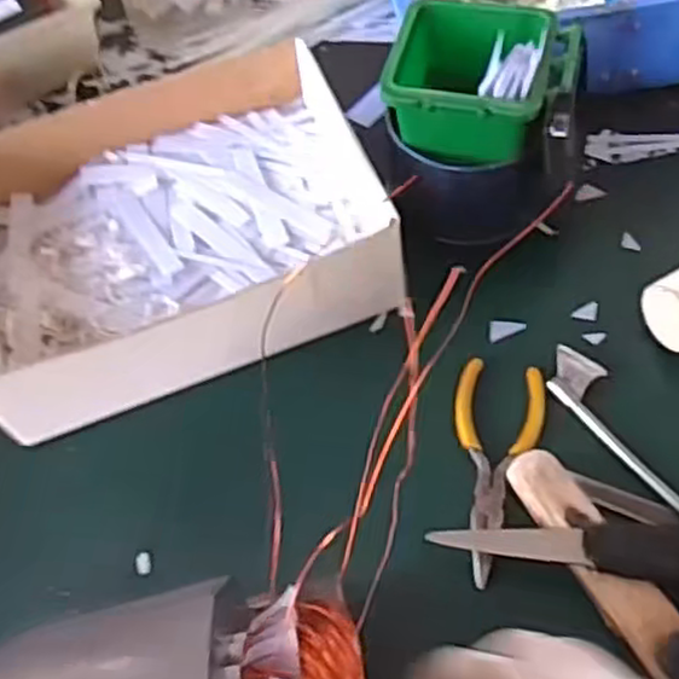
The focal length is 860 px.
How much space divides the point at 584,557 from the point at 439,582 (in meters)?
0.07

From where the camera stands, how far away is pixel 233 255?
1.653ft

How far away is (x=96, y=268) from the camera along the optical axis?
507 mm

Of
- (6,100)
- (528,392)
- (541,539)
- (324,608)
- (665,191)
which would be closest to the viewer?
(324,608)

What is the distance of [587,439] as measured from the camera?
0.46 metres

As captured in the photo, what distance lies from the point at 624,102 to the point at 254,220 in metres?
0.28

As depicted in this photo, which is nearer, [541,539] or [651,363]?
[541,539]

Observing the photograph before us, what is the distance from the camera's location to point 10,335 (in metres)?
0.50

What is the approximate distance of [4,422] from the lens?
18.64 inches

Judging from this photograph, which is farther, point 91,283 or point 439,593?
point 91,283

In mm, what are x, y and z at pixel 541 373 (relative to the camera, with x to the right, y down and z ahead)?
(114, 19, 476)

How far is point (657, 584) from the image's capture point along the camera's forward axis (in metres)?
0.40

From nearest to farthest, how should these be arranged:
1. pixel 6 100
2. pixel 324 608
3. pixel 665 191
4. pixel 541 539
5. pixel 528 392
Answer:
pixel 324 608
pixel 541 539
pixel 528 392
pixel 665 191
pixel 6 100

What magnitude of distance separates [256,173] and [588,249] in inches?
8.41

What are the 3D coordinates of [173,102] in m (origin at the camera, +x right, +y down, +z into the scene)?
(-0.109, -0.157, 0.562)

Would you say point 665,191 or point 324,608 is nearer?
point 324,608

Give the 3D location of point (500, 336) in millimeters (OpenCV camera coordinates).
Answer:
(95, -2, 500)

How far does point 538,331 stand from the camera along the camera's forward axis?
1.639 feet

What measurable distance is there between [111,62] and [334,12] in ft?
0.58

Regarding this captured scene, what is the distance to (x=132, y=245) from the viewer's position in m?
0.52

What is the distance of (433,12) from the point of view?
485 millimetres

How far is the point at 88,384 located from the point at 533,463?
9.55 inches

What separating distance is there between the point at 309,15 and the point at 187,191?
0.728 ft
